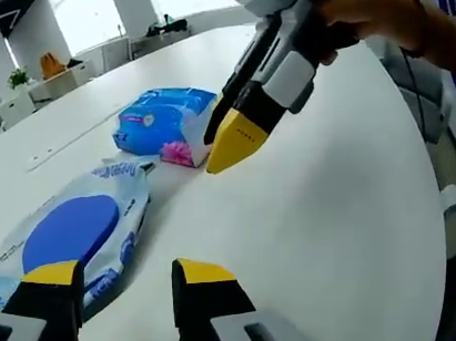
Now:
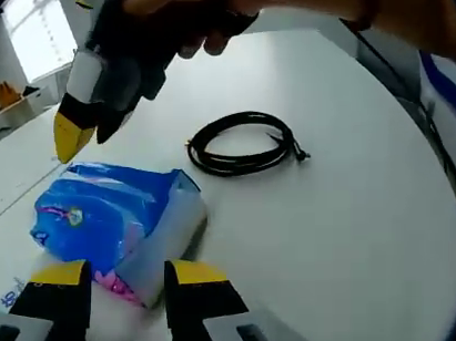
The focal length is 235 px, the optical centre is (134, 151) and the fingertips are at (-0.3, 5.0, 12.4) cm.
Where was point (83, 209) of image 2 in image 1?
[155, 114]
